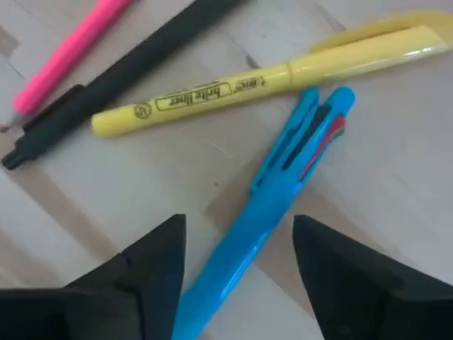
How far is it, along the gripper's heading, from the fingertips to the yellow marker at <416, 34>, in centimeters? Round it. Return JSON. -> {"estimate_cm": 2}
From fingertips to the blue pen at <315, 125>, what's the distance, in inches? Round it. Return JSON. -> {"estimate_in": 2}
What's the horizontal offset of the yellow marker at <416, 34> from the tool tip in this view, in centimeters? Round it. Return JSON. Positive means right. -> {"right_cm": 6}
